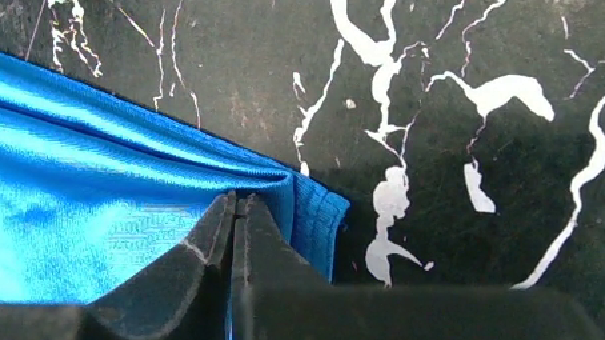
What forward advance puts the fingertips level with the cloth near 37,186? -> 0.038 m
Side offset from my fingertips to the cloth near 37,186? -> 0.072 m to the left
